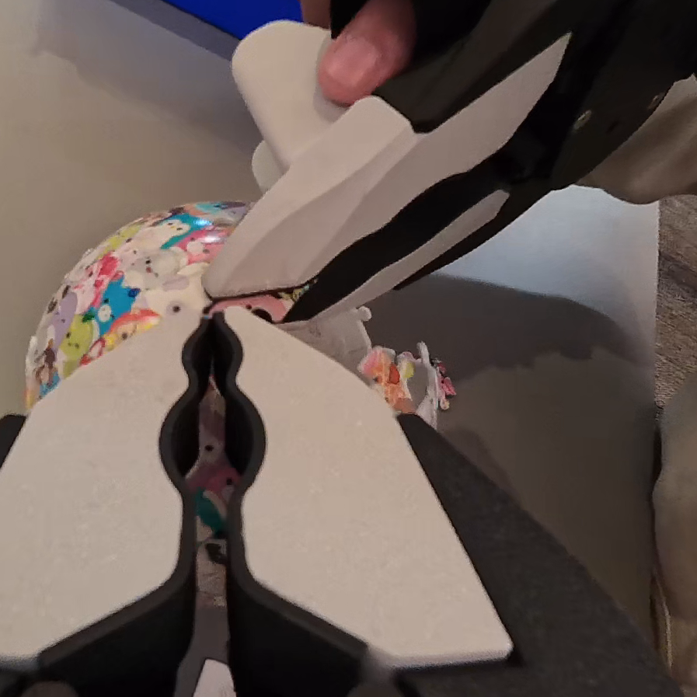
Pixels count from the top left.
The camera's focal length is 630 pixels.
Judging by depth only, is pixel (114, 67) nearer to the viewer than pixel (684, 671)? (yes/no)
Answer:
no
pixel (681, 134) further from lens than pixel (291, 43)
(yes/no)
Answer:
yes
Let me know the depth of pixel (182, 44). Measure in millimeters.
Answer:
421 millimetres
